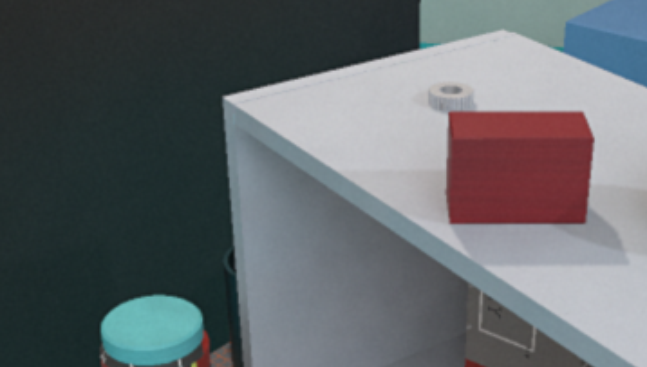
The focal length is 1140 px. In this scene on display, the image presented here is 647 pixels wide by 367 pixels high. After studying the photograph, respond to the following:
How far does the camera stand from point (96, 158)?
3.961ft

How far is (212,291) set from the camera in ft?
4.592

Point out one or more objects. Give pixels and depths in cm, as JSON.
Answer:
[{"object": "gear", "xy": [450, 96], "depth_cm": 68.2}, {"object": "block", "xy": [517, 167], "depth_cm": 54.0}]

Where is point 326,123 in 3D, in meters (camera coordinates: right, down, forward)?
(0.002, -0.034, 0.670)

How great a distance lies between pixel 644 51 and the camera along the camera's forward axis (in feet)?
6.121

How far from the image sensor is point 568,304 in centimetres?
48.7

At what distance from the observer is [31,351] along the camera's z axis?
47.68 inches

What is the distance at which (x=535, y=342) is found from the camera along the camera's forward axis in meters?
0.753

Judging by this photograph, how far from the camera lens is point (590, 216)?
0.560m

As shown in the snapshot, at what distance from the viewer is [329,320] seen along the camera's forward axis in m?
0.808
